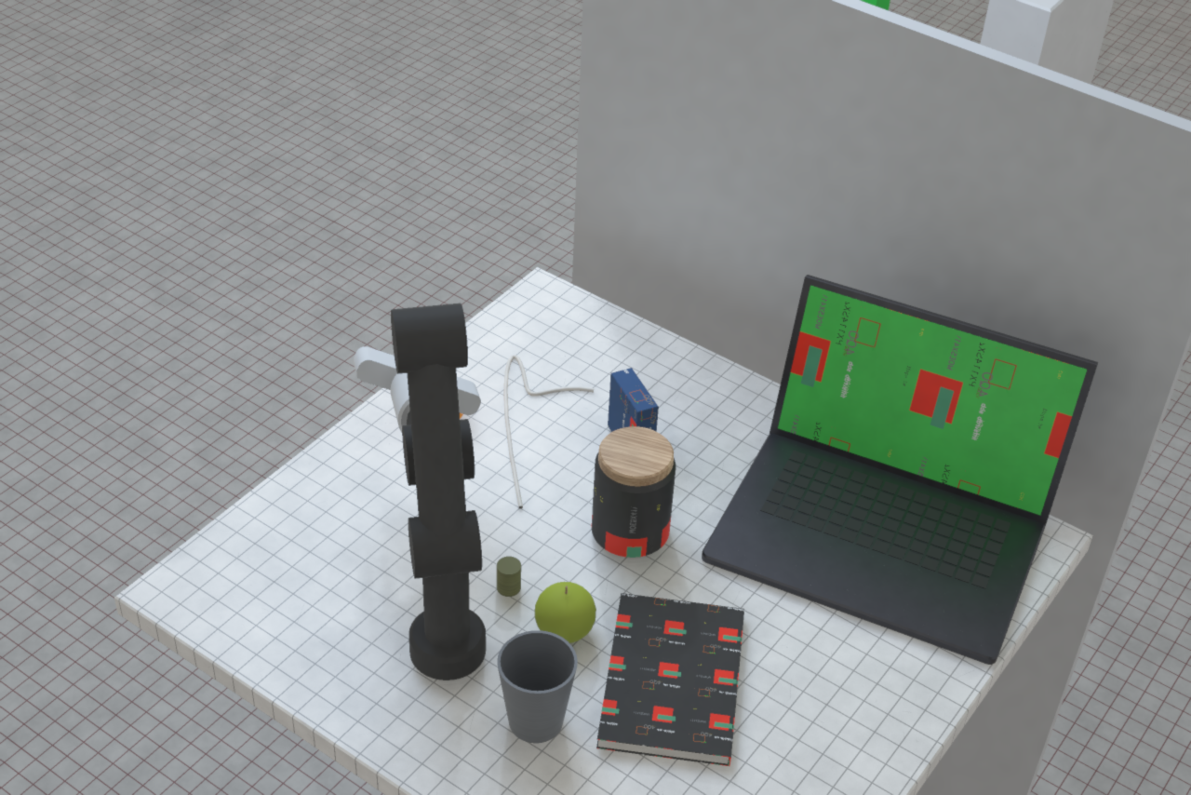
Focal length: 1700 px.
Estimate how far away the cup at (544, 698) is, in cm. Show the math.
True size ≈ 10.8 cm
Edge pixels: (531, 631), (552, 738)
Size in the image = √((552 - 531)² + (738 - 631)²) = 109 px
Depth = focal length × true size / size in the image = 1700 × 10.8 / 109 = 168.4 cm
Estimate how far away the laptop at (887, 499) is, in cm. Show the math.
True size ≈ 35.0 cm
Edge pixels: (846, 613), (953, 318)
Size in the image = √((953 - 846)² + (613 - 318)²) = 314 px
Depth = focal length × true size / size in the image = 1700 × 35.0 / 314 = 189.5 cm
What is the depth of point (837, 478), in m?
1.973
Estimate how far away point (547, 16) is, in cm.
460.3
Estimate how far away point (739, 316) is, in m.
2.235
